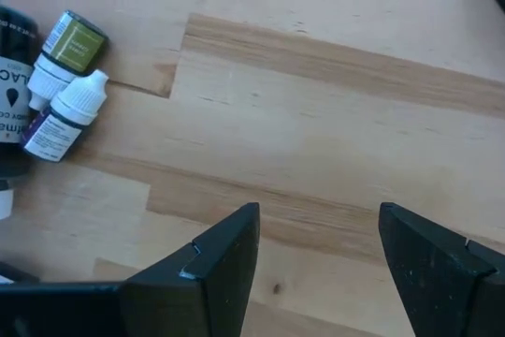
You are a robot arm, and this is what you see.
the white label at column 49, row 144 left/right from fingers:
124 mm left
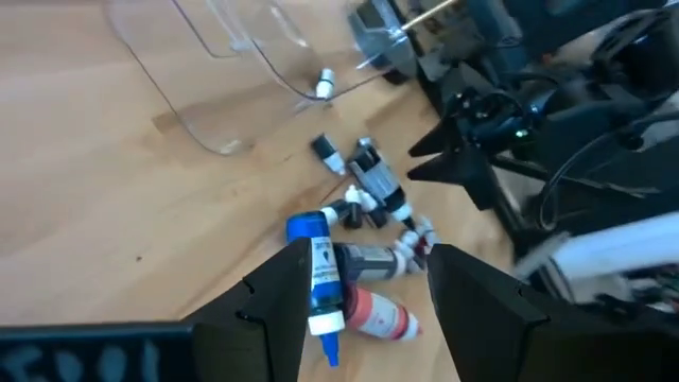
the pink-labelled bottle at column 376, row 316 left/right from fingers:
15 mm right
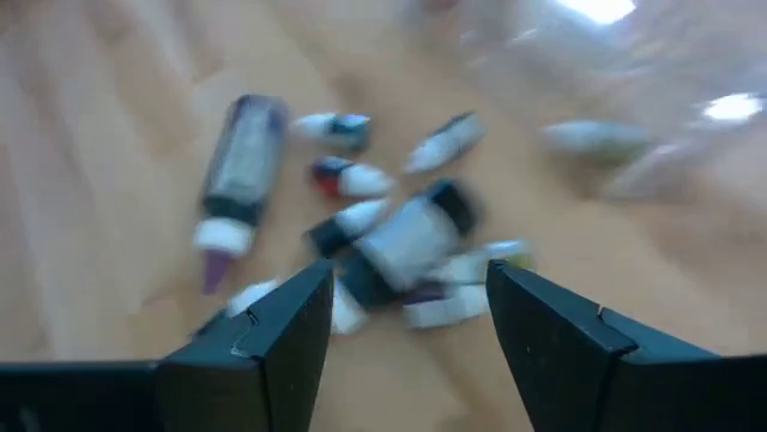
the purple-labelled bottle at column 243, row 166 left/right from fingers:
89 mm left
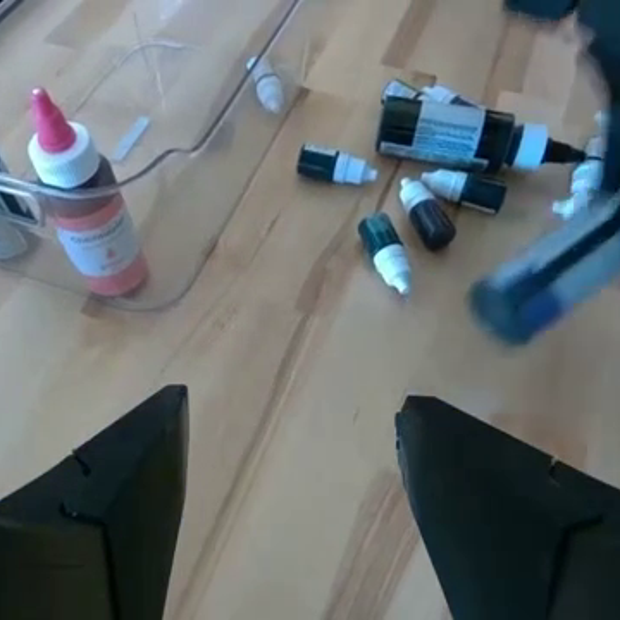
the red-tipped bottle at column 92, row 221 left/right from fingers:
82 mm left
